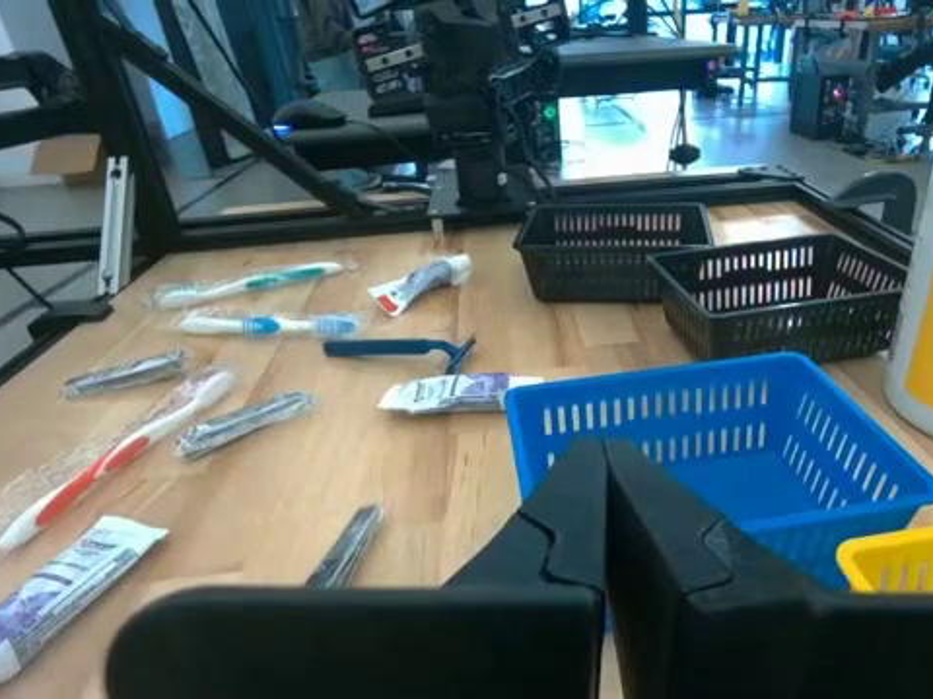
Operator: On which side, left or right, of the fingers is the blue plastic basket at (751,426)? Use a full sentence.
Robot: Compared with the jaws, the blue plastic basket at (751,426) is off to the right.
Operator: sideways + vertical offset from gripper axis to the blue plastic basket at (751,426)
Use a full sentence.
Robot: It's 9.4 cm right and 9.5 cm down in the gripper's frame.
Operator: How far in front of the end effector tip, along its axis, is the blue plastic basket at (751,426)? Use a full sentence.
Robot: Only counting the approach direction, the blue plastic basket at (751,426) is forward of the fingertip plane by 19.7 cm.
